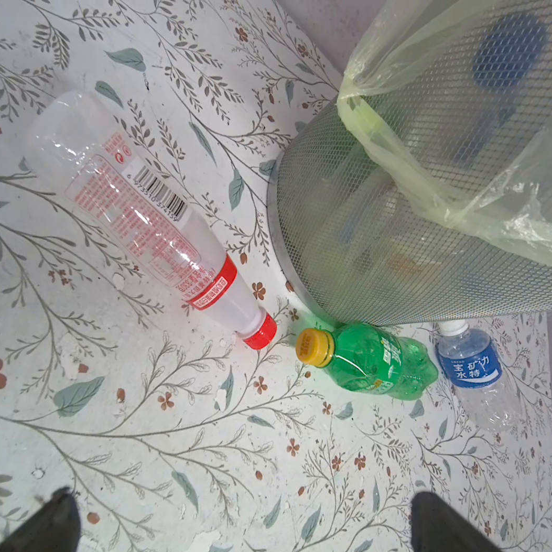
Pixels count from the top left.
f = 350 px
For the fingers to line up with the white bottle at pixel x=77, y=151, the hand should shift 3.7 in left.
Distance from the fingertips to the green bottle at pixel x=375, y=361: 9.5 in.
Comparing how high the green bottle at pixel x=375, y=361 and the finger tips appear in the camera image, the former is higher.
